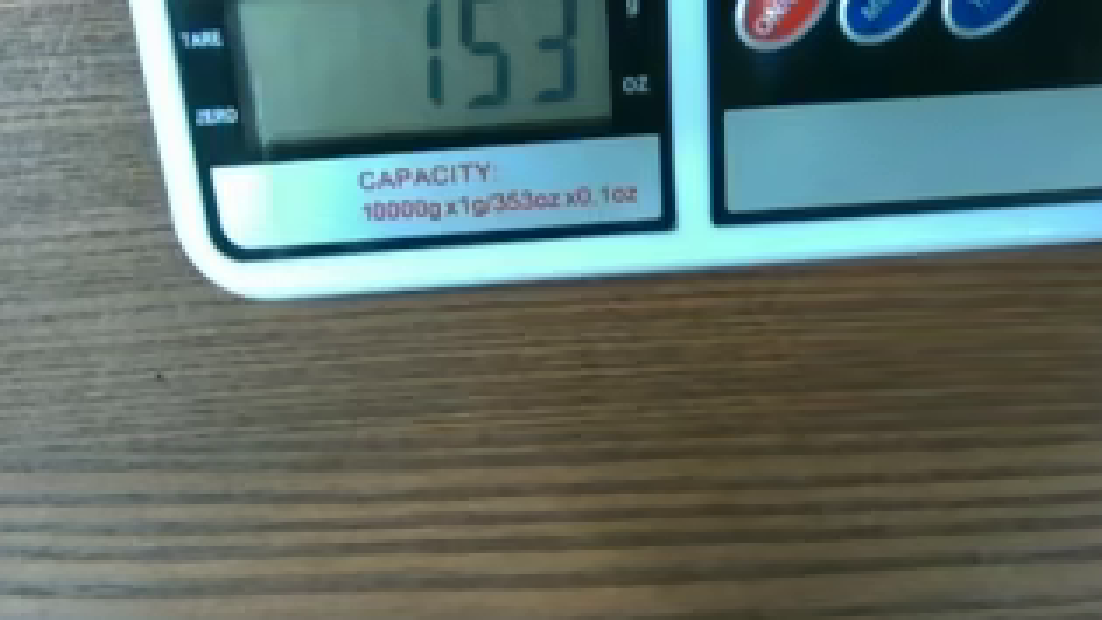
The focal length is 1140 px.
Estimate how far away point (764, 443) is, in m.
0.193
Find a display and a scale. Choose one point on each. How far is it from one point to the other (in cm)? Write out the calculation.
Display: pixel (477, 57), depth ≈ 15.7 cm
Scale: pixel (599, 19), depth ≈ 15.6 cm
Difference across the image ≈ 1.8 cm
Depth difference = 15.7 - 15.6 = 0.1 cm
Distance = √(difference across the image² + depth difference²) = √(1.8² + 0.1²) = 1.8 cm
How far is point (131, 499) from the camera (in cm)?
19.5
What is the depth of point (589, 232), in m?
0.167
